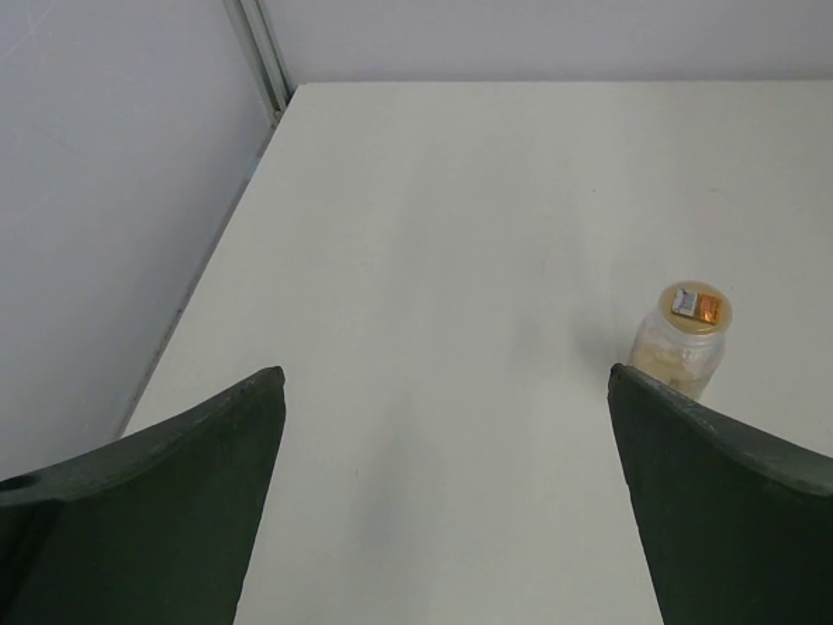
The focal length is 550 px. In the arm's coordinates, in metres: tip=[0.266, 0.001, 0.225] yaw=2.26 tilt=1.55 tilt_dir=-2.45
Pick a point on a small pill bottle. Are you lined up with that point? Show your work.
Small pill bottle: at (678, 346)
Going straight down, the gripper lands at: (485, 575)
Error right in the picture ≈ 0.116 m
Error up in the picture ≈ 0.096 m
Picture right, in the arm's axes = (cos(yaw), sin(yaw)) = (cos(2.26), sin(2.26)) = (-0.636, 0.772)
Picture up, in the arm's axes = (-sin(yaw), cos(yaw)) = (-0.772, -0.636)
Move = error right × picture right + error up × picture up = 0.116 × (-0.636, 0.772) + 0.096 × (-0.772, -0.636) = (-0.148, 0.028) m
New position = tip + move = (0.266, 0.001) + (-0.148, 0.028) = (0.118, 0.029) m
Length of the move = √((-0.148)² + 0.028²) = 0.151 m
Lined up (within 0.02 m)? 0.151 ≥ 0.02, so no
